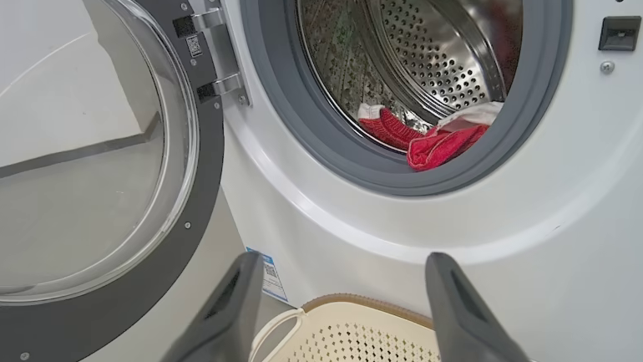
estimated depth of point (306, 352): 582 mm
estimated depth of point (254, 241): 704 mm
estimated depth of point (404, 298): 528 mm
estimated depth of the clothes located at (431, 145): 484 mm
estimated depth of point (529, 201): 379 mm
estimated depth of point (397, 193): 477 mm
